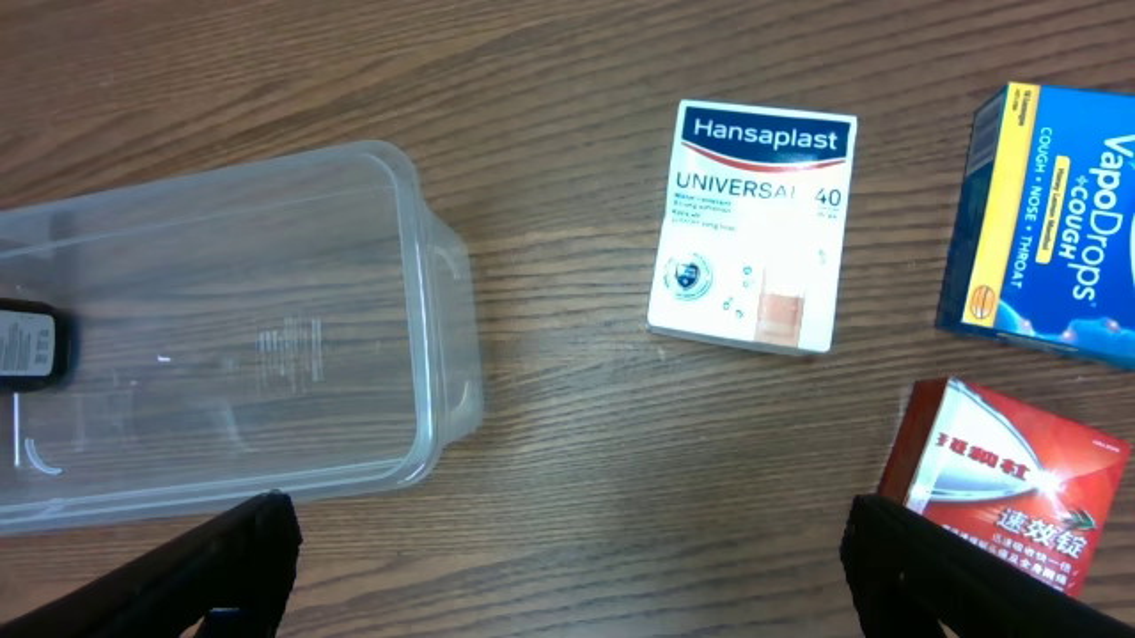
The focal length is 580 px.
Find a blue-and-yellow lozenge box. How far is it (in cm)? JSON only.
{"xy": [1038, 286], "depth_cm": 24.1}
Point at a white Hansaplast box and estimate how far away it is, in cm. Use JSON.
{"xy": [751, 241], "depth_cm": 25.5}
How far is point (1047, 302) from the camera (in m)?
0.240
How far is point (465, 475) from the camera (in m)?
0.301
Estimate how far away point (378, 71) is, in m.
0.336
